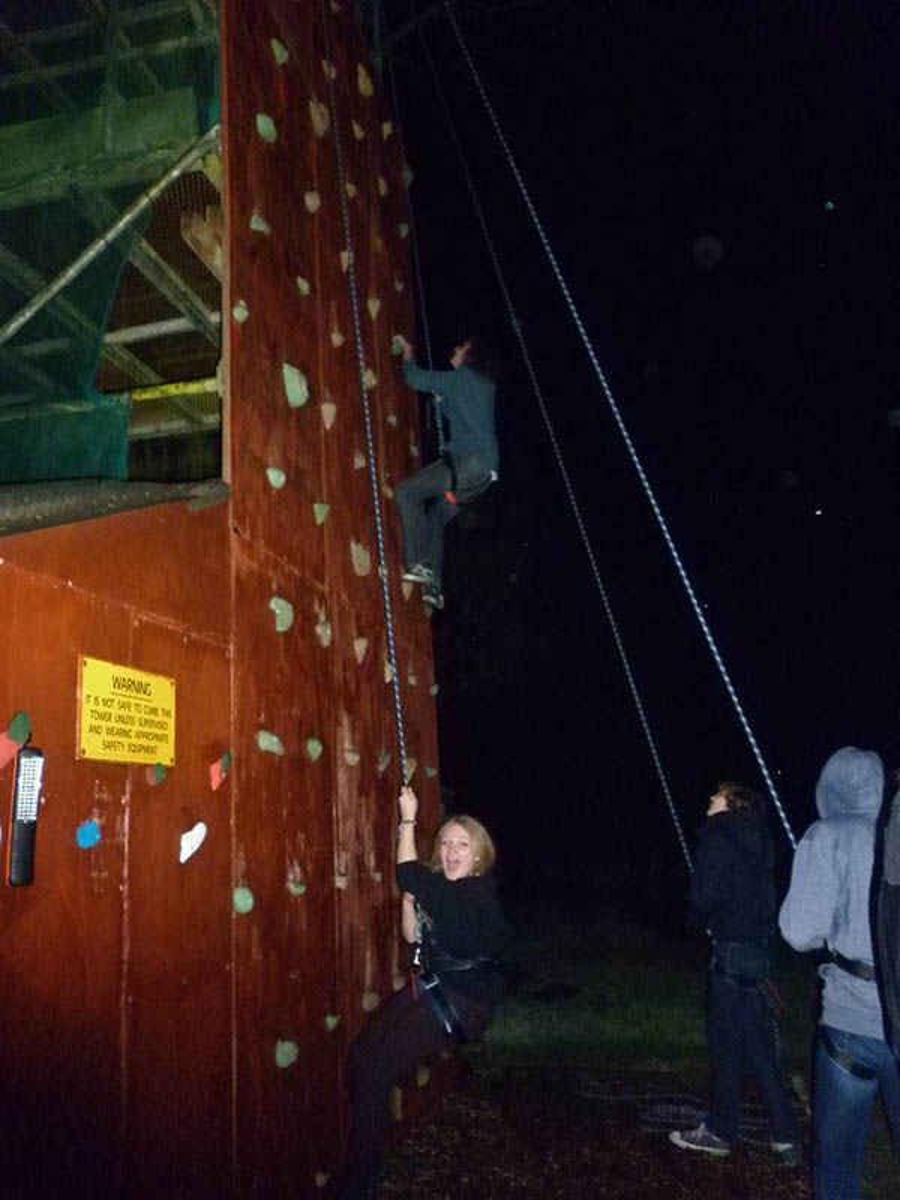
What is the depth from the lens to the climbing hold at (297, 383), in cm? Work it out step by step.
Edges: (286, 362), (294, 409)
Actual size across the view ≈ 18.1 cm
Size in the image = √((294 − 286)² + (409 − 362)²) = 48 px
Focal length ≈ 970 px
Distance from the camera = focal length × actual size / size in the image = 970 × 18.1 / 48 = 365.8 cm
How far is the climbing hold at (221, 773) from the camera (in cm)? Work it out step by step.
Edges: (230, 752), (211, 788)
Actual size across the view ≈ 14.3 cm
Size in the image = √((230 − 211)² + (788 − 752)²) = 41 px
Distance from the camera = focal length × actual size / size in the image = 970 × 14.3 / 41 = 338.3 cm
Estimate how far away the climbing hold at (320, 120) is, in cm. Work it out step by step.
Edges: (314, 98), (321, 138)
Actual size across the view ≈ 22.4 cm
Size in the image = √((321 − 314)² + (138 − 98)²) = 41 px
Distance from the camera = focal length × actual size / size in the image = 970 × 22.4 / 41 = 530.0 cm
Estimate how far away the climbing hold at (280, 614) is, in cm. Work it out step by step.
Edges: (276, 595), (286, 632)
Actual size across the view ≈ 15.8 cm
Size in the image = √((286 − 276)² + (632 − 595)²) = 38 px
Distance from the camera = focal length × actual size / size in the image = 970 × 15.8 / 38 = 403.3 cm
